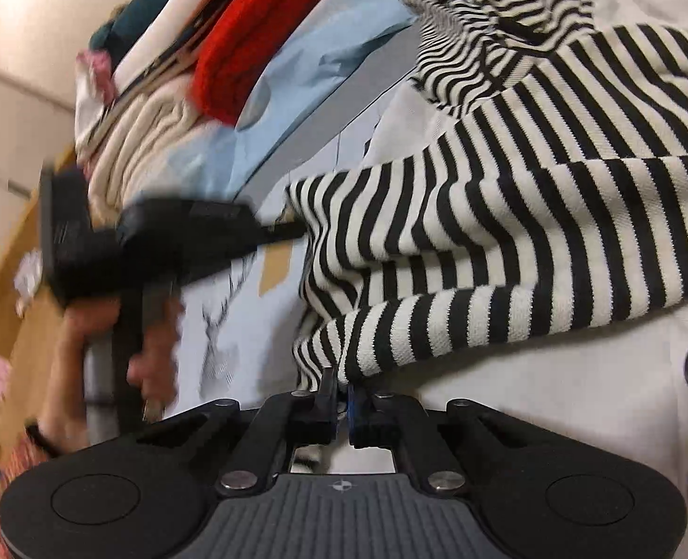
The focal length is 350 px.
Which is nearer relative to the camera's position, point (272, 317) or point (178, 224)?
point (178, 224)

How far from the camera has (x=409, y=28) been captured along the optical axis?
1.393 feet

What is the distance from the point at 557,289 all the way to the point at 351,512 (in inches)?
4.50

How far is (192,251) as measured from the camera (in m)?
0.19

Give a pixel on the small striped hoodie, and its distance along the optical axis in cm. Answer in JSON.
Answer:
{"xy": [511, 243], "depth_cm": 14.1}

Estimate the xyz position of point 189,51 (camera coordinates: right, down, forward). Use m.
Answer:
(-0.371, -0.556, 0.662)

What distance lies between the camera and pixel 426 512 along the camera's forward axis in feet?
0.15

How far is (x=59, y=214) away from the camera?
0.15 m

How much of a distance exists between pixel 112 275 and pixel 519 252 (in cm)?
20.5

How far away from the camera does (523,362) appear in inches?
5.15

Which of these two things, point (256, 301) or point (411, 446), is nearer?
point (411, 446)

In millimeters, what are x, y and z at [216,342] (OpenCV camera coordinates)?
(-173, 85, 453)

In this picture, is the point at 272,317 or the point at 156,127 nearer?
the point at 272,317

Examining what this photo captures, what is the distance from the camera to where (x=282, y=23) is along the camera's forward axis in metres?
0.52

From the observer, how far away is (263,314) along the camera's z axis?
1.228 ft

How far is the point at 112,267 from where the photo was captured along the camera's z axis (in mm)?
160

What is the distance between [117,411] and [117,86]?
991 millimetres
